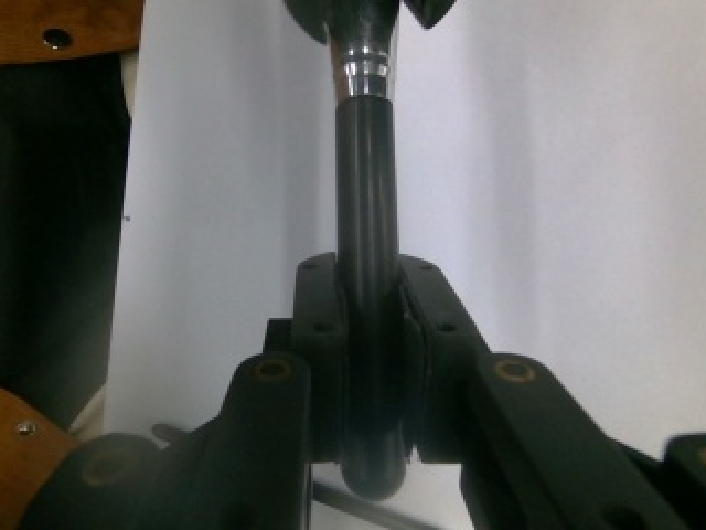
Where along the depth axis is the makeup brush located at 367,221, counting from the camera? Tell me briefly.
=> Approximately 9.6 centimeters.
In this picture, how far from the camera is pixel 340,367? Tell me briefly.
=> Around 7.9 centimeters.
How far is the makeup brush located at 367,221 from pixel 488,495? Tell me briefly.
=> Close to 5.2 centimeters.
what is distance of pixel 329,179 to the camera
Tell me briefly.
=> Looks like 18.6 centimeters.
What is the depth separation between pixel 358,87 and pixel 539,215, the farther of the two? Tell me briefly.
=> by 9.0 centimeters
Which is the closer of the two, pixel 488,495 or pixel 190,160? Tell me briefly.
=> I'd say pixel 488,495.
